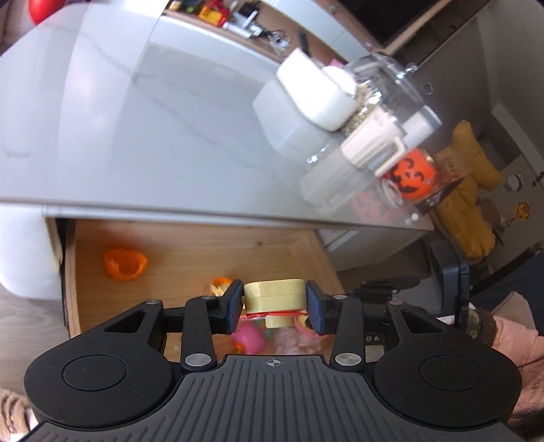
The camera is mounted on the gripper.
Measured from the camera, the farther of the countertop at (152, 119) and the pale yellow keychain block at (273, 296) is the countertop.
Measured from the camera, the farther of pixel (276, 218) and pixel (413, 192) is pixel (413, 192).
Measured from the camera, the farther of the orange pumpkin bucket at (412, 173) and pixel (175, 78) is the orange pumpkin bucket at (412, 173).
Measured from the camera, the farther of pixel (460, 175) and pixel (66, 161) is pixel (460, 175).
Measured from the camera, the farther of pixel (71, 187) and pixel (417, 32) is pixel (417, 32).
